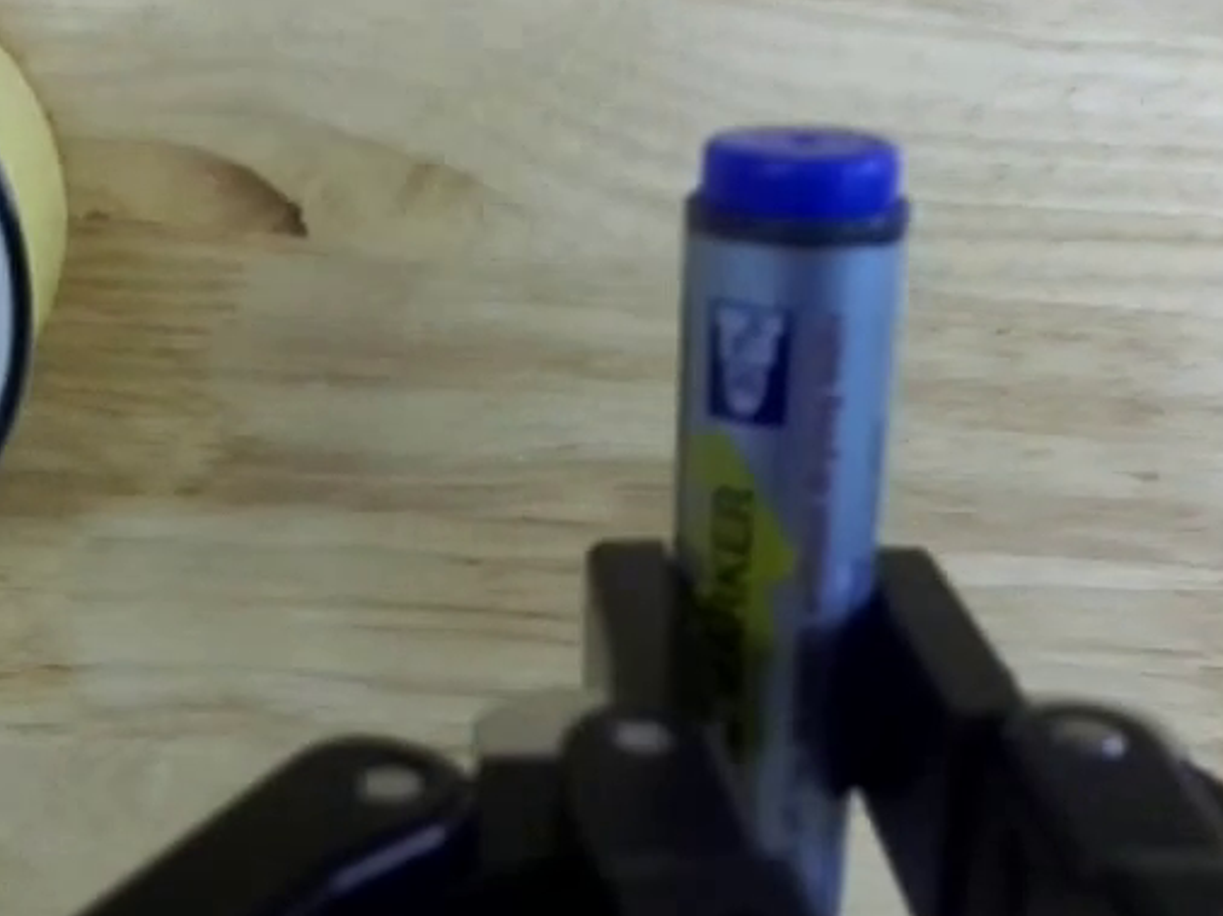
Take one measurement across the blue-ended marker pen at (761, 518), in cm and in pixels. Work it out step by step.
Actual size ≈ 1.8 cm
Opposite edges: (674, 513), (875, 525)
Size in pixels = √((875 − 674)² + (525 − 513)²) = 201 px
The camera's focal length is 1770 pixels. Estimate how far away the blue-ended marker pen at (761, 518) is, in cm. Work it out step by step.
Depth = focal length × actual size / size in pixels = 1770 × 1.8 / 201 = 15.9 cm
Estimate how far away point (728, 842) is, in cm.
11.4
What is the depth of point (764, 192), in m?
0.149
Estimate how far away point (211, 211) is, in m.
0.323
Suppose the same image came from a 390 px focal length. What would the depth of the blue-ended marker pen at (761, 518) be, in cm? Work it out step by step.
Depth = focal length × actual size / size in pixels = 390 × 1.8 / 201 = 3.5 cm
